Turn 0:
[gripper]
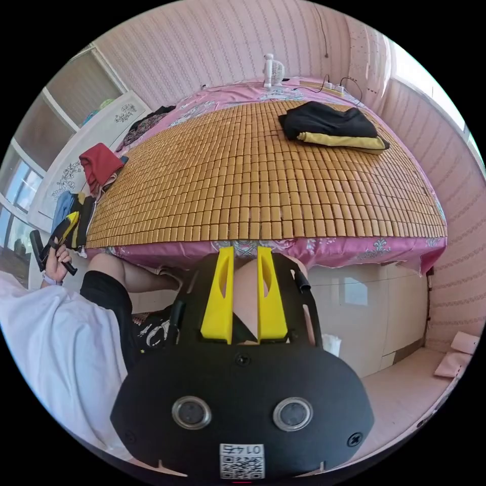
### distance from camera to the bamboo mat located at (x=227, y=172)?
It's about 33.1 cm away.

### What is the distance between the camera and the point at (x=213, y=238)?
Around 28.5 cm.

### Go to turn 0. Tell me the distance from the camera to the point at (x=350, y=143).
Approximately 25.3 cm.

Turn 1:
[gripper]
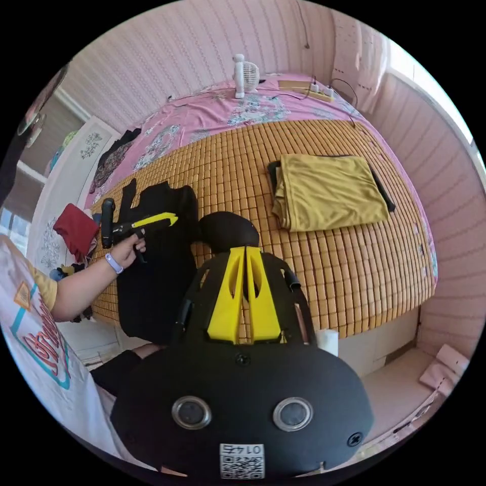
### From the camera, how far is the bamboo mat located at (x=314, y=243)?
Maybe 29.6 cm.

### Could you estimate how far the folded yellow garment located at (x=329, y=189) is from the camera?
28.8 cm, roughly.

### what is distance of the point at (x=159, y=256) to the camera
Close to 38.0 cm.

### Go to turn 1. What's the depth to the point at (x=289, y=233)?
Looks like 31.4 cm.

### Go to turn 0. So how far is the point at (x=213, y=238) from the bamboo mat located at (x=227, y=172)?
Around 18.1 cm.

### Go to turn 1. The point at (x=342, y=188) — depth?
27.8 cm, roughly.

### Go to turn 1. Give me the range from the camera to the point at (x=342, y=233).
Around 28.3 cm.

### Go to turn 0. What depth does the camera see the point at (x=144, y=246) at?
34.0 cm or so.

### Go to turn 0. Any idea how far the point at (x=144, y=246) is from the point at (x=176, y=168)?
I get 27.0 cm.

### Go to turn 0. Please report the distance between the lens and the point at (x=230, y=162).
34.1 cm.

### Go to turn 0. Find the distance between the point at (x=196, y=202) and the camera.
32.1 cm.

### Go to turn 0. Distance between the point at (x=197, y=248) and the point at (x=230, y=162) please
The distance is about 24.2 cm.

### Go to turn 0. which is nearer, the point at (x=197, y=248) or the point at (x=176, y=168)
The point at (x=197, y=248), it seems.

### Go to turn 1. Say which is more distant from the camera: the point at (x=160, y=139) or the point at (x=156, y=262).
The point at (x=160, y=139) is the farther one.

